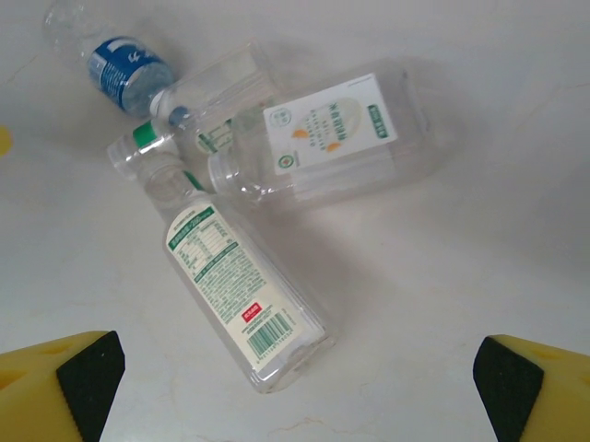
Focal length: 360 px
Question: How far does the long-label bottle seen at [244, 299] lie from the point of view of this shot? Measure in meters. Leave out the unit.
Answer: 0.217

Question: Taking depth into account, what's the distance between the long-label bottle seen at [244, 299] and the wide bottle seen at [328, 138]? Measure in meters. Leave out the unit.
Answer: 0.124

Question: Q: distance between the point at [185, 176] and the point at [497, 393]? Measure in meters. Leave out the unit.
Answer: 0.254

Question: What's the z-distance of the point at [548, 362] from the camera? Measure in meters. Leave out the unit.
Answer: 0.074

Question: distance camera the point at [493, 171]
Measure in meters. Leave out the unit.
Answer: 0.269

